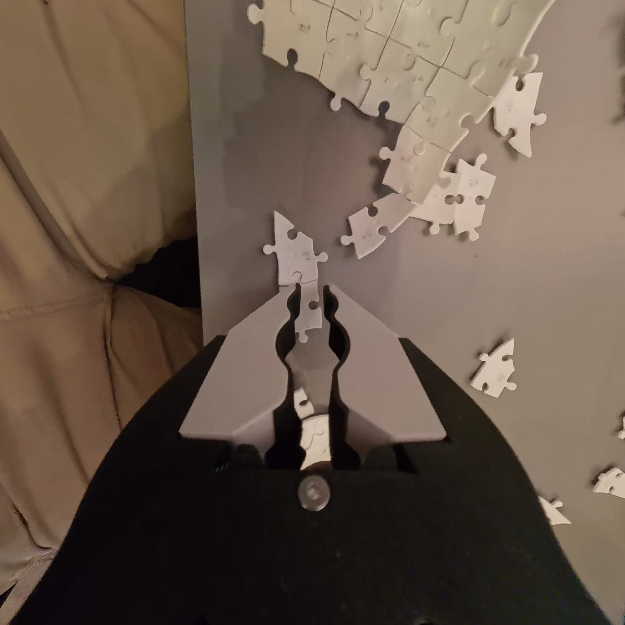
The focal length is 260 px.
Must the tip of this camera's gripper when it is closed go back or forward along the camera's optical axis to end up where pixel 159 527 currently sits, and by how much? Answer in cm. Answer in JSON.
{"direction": "back", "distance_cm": 10.8}

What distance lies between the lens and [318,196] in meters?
0.148

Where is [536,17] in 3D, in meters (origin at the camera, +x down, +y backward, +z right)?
(-0.104, -0.093, 0.079)

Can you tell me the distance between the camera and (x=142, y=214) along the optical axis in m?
0.201

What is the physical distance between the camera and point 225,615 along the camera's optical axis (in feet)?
0.120

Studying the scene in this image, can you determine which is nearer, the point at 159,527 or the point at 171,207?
the point at 159,527

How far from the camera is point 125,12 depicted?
151mm

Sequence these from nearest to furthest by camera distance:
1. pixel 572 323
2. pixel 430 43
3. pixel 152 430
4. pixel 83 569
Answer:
pixel 83 569 → pixel 152 430 → pixel 430 43 → pixel 572 323

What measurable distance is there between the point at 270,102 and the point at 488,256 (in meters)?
0.155

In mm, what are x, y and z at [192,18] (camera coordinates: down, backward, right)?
(-141, -125, -57)

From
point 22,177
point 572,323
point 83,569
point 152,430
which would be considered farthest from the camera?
point 572,323

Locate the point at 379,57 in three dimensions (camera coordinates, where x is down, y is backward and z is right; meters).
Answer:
(-0.123, -0.126, 0.032)

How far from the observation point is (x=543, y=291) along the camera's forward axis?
0.173 meters

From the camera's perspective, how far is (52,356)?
18.0 centimetres

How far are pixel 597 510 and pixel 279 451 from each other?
0.276 meters

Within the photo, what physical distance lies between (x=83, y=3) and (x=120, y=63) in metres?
0.027

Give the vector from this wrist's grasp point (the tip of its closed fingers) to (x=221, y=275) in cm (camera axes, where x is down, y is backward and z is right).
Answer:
(-0.6, -0.1, -5.4)

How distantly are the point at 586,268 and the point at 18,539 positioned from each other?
1.457 ft

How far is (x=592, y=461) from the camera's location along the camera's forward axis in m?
0.208

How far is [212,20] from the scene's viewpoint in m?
0.126

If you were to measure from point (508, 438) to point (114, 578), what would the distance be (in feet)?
0.797

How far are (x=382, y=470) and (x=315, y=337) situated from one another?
4.44 inches

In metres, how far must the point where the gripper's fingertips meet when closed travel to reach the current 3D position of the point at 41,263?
0.180

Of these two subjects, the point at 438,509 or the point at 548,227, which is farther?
the point at 548,227

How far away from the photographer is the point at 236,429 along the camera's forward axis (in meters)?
0.064

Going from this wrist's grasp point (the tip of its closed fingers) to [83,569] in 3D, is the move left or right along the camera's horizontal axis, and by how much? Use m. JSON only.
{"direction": "left", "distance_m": 0.038}

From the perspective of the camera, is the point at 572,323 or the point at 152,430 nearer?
the point at 152,430
